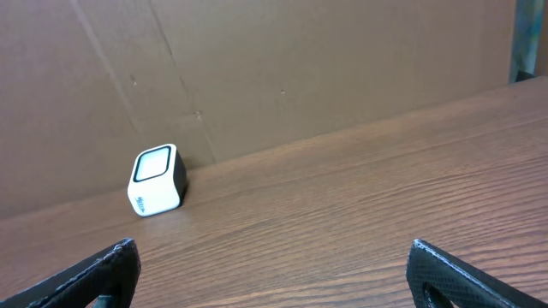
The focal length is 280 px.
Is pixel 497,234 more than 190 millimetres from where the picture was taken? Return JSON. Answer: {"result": true}
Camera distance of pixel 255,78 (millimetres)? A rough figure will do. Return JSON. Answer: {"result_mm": 591}
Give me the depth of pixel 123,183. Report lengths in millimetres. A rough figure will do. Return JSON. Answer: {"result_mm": 702}
